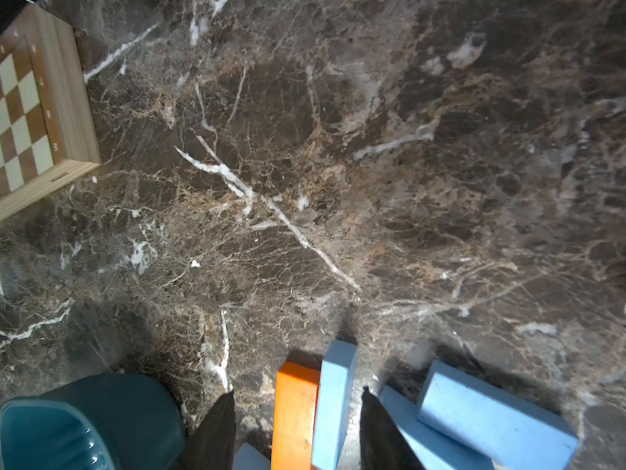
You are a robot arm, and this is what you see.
> Gripper should back off from the orange brick @ <293, 422>. Down or up in the image?
Up
> Which direction should the gripper move sideways to give the blue brick @ <335, 397> a wide berth?
Left
> Say the robot moves its gripper 2 cm forward in the direction it's pointing. Would the fingertips end up past where they'd be level with the orange brick @ <293, 422>?
No
